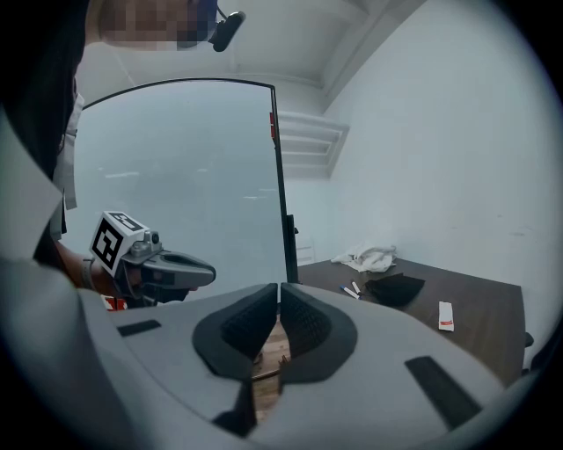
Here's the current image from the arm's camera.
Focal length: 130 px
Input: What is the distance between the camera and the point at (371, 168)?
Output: 1014 mm
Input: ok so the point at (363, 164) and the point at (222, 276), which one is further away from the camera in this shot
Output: the point at (363, 164)
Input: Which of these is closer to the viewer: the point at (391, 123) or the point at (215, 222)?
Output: the point at (215, 222)
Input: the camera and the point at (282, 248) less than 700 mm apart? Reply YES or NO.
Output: YES
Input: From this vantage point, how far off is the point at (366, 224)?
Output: 1145 mm
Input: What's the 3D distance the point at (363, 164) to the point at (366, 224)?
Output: 572 mm
